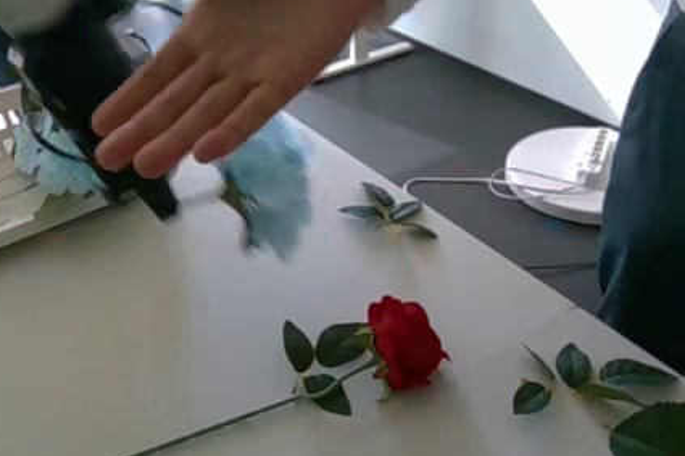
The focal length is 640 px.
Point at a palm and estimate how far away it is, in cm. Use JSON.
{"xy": [273, 2], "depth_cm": 35.7}
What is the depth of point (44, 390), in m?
0.641
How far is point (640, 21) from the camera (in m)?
2.055
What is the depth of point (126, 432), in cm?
59.2
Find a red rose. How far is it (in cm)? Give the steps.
Pixel: (410, 350)
Edges: (392, 297), (423, 386)
Size in the image = sqrt((423 - 392)**2 + (386 - 297)**2) = 94 px
True size ~ 8.7 cm
Depth = focal length * true size / size in the image = 640 * 8.7 / 94 = 59.2 cm
